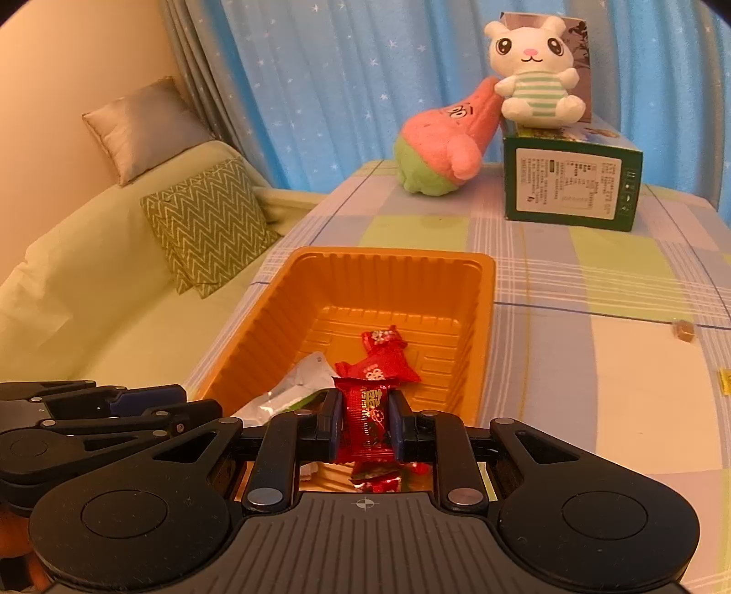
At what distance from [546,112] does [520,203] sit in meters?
0.14

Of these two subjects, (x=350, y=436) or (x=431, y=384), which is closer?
(x=350, y=436)

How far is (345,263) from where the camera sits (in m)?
0.36

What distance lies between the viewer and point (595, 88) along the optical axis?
439 millimetres

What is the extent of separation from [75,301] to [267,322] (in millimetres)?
1064

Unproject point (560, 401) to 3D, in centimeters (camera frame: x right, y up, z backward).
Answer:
(16.8, -7.3, -25.3)

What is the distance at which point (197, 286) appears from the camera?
42.64 inches

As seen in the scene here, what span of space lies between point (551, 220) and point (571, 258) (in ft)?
0.28

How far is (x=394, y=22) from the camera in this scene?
59.6cm

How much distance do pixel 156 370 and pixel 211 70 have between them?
3.797ft

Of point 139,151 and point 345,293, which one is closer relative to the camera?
point 345,293

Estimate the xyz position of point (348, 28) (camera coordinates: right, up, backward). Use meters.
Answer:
(-0.045, 0.799, -0.700)

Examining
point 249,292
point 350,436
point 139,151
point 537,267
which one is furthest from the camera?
point 139,151

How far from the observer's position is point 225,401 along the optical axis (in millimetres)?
269

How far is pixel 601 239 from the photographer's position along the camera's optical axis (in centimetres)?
38.4

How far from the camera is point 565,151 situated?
35.2cm

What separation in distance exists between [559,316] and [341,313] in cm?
23.8

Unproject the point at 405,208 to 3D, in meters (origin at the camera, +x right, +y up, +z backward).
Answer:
(0.065, 0.174, -0.531)

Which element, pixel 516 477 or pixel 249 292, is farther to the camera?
pixel 249 292

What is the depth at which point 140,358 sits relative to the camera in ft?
3.05

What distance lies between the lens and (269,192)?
1.23m

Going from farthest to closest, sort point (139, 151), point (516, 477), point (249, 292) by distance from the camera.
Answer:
point (139, 151), point (249, 292), point (516, 477)

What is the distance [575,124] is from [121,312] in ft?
4.61
